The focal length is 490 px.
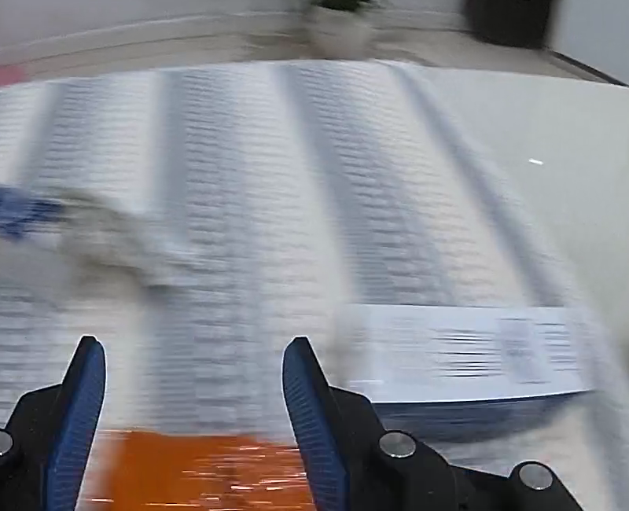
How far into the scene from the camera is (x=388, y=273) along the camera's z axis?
306 millimetres

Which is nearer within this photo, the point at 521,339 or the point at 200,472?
the point at 200,472

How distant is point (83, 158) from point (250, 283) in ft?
0.63

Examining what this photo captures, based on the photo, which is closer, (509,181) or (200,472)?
(200,472)

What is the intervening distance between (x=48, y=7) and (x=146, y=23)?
353 millimetres

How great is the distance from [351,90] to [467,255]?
22.3 centimetres

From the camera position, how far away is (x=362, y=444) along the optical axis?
0.279ft

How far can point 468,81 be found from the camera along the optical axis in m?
0.52

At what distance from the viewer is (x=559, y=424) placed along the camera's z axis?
0.788 feet

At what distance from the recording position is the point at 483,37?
5.512 ft

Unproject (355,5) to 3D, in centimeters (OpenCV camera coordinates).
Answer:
(15.3, -71.9, 129.0)

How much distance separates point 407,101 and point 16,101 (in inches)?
16.04

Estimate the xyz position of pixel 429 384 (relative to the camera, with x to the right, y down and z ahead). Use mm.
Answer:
(53, 57, 209)

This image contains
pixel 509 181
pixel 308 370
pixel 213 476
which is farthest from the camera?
pixel 509 181

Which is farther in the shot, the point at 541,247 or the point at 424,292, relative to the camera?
the point at 541,247

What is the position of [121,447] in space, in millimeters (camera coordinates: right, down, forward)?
(-87, 92, 203)

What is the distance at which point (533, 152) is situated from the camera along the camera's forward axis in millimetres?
432

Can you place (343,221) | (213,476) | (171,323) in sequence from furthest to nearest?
(343,221) > (171,323) > (213,476)

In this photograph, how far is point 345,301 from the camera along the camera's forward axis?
0.939 ft

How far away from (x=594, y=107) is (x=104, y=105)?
58.2 centimetres

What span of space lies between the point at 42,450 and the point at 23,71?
170.2cm

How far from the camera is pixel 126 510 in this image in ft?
0.59

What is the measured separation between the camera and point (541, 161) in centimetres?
42.1
